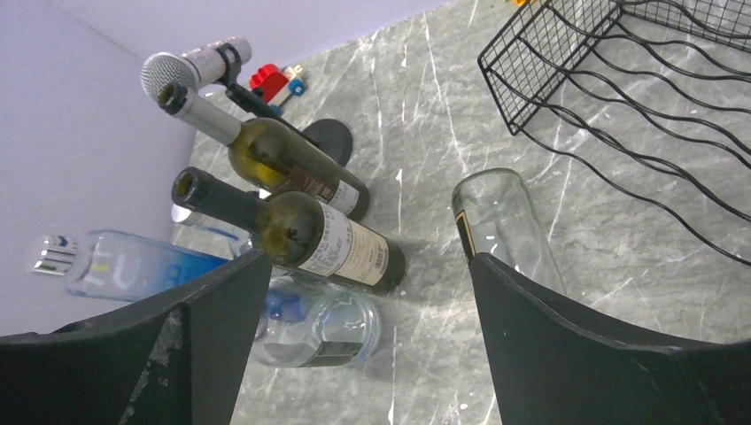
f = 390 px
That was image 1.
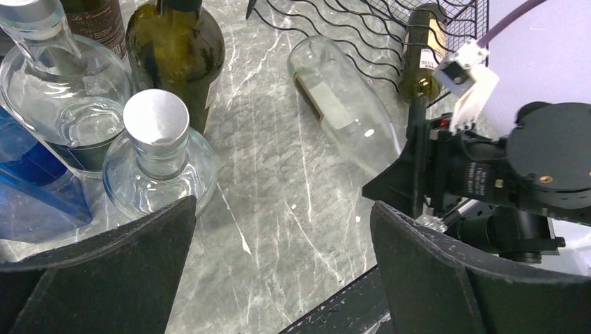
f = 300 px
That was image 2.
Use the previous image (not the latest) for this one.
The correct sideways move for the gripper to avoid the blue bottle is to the right.
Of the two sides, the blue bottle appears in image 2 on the left.
